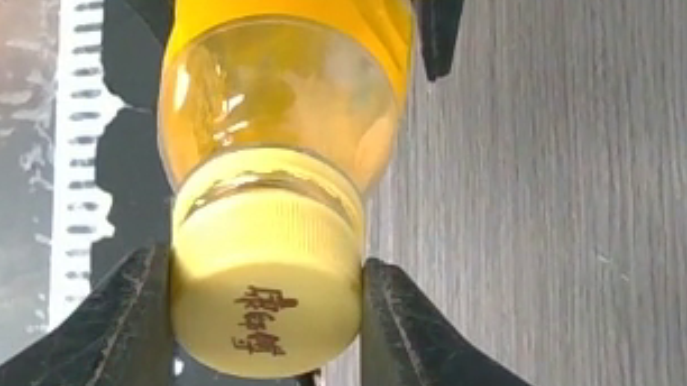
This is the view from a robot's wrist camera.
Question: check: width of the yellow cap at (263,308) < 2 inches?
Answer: Yep.

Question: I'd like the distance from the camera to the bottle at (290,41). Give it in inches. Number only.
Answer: 6.7

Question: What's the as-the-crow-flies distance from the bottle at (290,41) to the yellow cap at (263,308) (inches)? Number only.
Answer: 2.1

